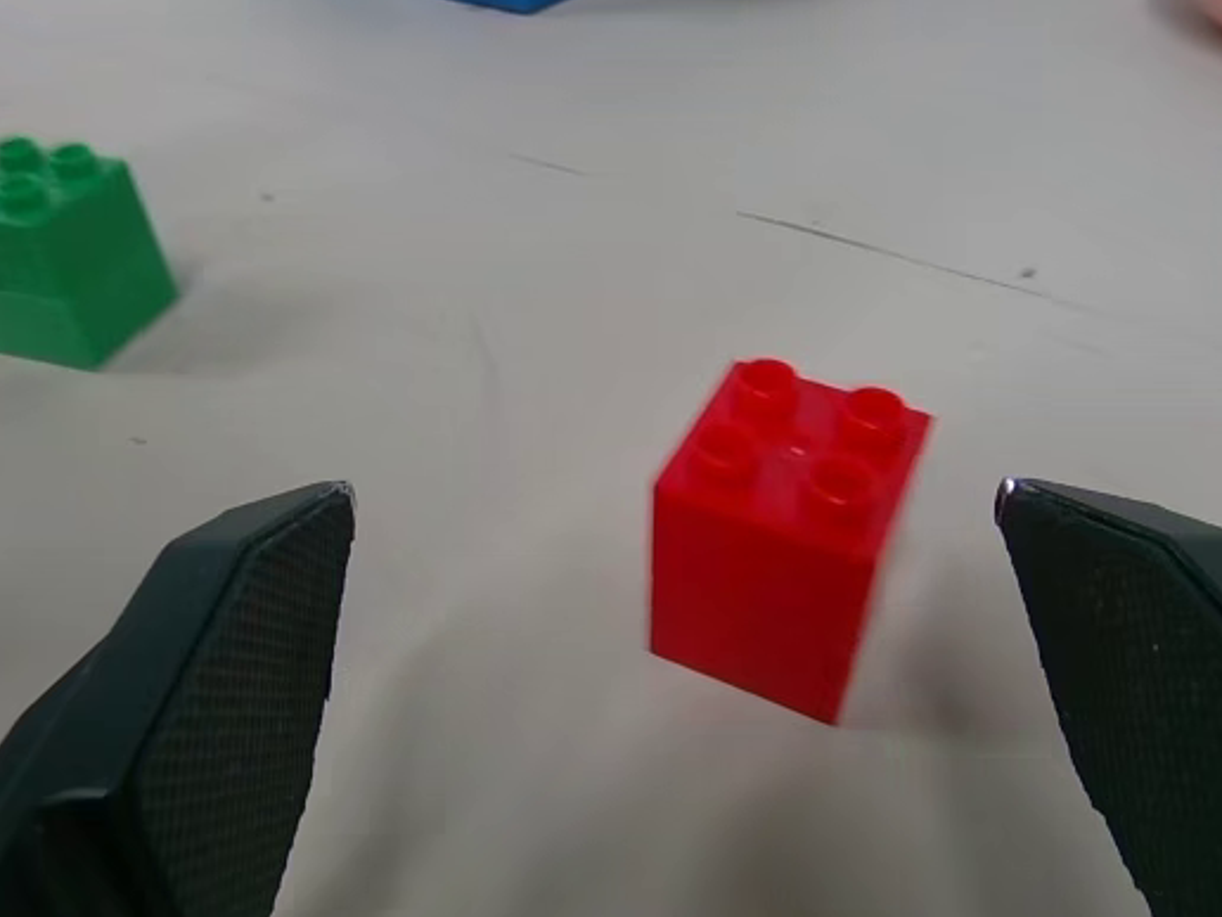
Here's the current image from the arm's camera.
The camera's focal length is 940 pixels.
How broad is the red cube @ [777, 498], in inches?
Probably around 1.1 in.
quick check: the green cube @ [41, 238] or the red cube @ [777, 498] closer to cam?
Looks like the red cube.
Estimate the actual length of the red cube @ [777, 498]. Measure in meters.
It's about 0.044 m long.
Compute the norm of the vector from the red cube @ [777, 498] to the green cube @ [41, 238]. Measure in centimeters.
~15.6 cm
